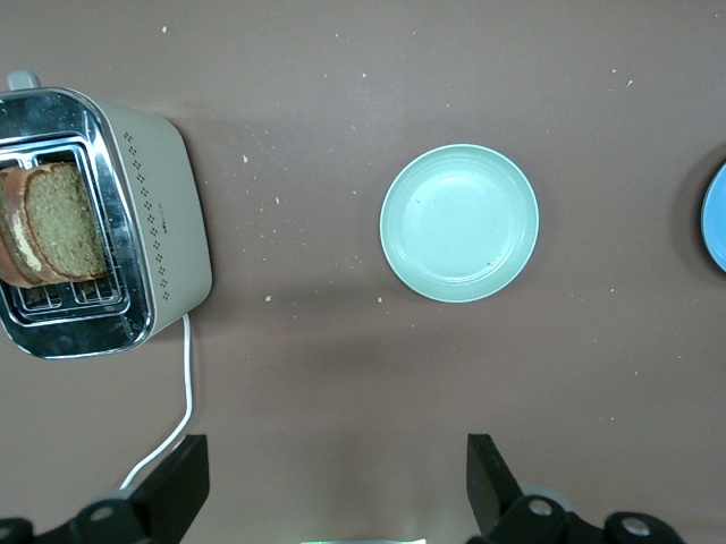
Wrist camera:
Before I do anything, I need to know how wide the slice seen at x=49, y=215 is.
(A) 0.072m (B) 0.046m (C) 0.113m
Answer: A
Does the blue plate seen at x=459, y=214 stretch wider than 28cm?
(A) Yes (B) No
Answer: B
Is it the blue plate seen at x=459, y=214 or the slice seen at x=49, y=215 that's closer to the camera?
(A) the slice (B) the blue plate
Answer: A
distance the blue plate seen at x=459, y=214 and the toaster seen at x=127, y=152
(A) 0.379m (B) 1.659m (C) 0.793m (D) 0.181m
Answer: A
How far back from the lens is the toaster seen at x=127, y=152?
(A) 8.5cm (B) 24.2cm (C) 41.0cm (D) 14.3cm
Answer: C
